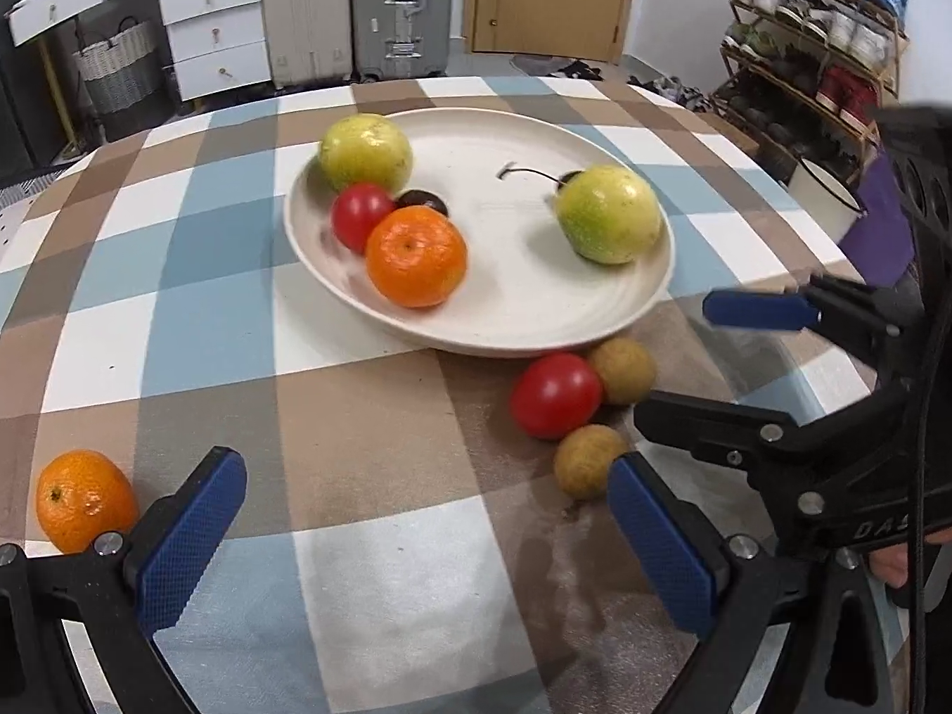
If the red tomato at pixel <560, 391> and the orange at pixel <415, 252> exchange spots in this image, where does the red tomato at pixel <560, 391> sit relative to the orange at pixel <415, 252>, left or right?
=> left
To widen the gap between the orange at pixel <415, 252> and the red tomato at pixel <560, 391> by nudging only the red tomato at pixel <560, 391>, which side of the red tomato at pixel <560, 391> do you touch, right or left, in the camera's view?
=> left
